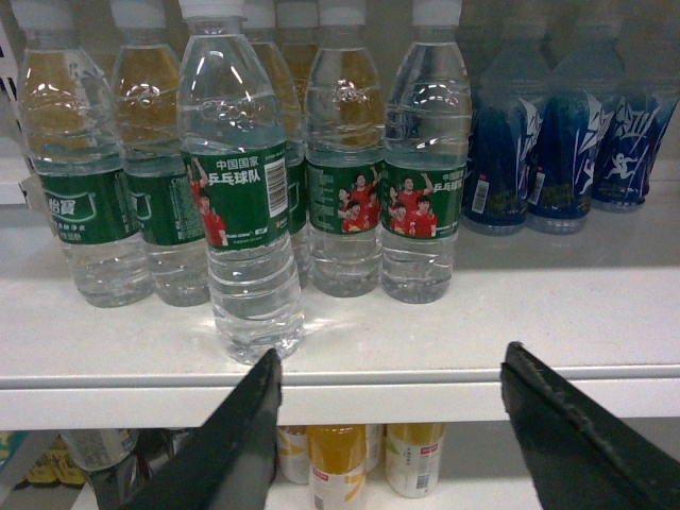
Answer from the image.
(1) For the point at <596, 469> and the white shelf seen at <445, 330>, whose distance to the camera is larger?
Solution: the white shelf seen at <445, 330>
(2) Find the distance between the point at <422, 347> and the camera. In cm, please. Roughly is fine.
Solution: around 31 centimeters
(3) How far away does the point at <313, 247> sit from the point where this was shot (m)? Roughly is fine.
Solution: around 0.35 meters
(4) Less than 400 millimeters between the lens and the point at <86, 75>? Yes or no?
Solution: yes
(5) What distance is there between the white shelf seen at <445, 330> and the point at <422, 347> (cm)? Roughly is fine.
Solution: around 3 centimeters
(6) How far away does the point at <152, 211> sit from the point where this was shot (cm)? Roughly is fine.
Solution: around 31 centimeters
